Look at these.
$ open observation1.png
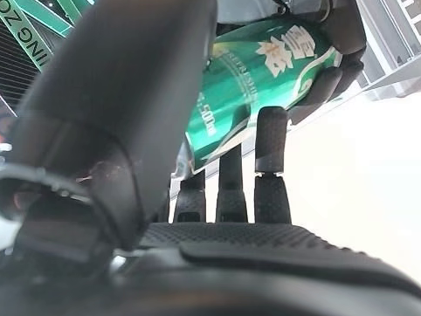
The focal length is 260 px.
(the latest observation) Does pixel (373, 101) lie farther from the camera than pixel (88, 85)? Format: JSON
{"result": true}

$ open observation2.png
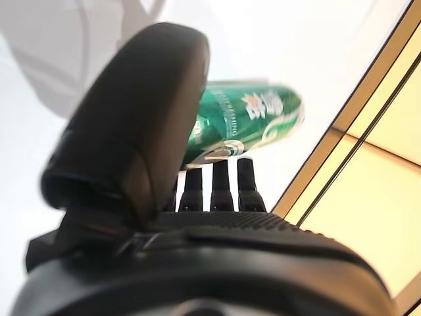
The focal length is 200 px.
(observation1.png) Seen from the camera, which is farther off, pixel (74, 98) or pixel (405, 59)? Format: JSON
{"result": "pixel (405, 59)"}

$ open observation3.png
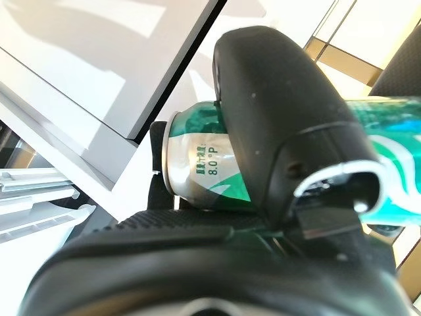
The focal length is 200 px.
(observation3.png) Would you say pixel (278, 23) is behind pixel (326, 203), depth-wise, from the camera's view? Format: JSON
{"result": true}

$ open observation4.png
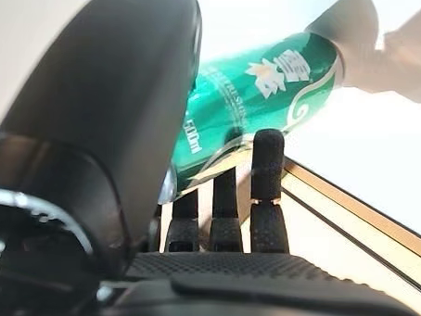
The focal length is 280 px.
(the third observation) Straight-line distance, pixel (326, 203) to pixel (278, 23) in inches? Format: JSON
{"result_in": 7.7}

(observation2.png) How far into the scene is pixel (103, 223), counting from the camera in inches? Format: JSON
{"result_in": 2.0}

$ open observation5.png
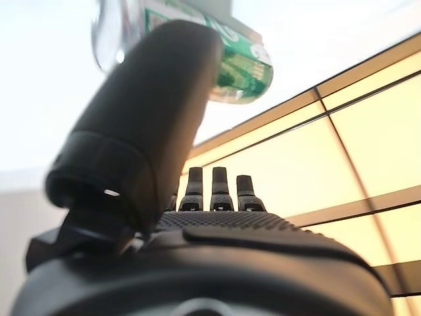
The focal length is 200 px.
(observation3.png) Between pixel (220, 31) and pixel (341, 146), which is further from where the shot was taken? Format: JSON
{"result": "pixel (220, 31)"}

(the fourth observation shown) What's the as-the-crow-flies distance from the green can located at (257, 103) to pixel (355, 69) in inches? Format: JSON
{"result_in": 4.5}

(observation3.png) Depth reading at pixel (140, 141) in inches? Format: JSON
{"result_in": 8.9}

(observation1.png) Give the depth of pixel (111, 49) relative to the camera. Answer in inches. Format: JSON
{"result_in": 2.2}

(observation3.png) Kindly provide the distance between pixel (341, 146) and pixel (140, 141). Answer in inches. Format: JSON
{"result_in": 8.3}

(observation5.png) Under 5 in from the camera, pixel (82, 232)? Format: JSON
{"result": true}

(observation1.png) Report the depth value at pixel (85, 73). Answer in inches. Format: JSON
{"result_in": 2.1}

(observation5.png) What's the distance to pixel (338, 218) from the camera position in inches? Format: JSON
{"result_in": 18.1}

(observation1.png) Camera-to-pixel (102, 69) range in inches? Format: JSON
{"result_in": 2.1}

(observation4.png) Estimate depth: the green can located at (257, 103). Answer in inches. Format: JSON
{"result_in": 5.6}

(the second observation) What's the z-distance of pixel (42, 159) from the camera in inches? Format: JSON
{"result_in": 5.4}

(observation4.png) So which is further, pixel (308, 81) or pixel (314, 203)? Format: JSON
{"result": "pixel (314, 203)"}

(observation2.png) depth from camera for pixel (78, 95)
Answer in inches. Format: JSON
{"result_in": 5.1}

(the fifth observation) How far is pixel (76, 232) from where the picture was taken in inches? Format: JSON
{"result_in": 2.0}

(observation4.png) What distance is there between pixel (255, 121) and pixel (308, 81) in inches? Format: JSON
{"result_in": 1.8}

